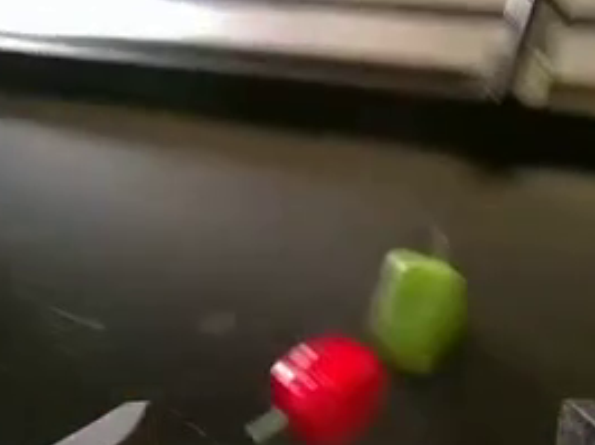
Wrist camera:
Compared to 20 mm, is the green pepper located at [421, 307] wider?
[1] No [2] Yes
2
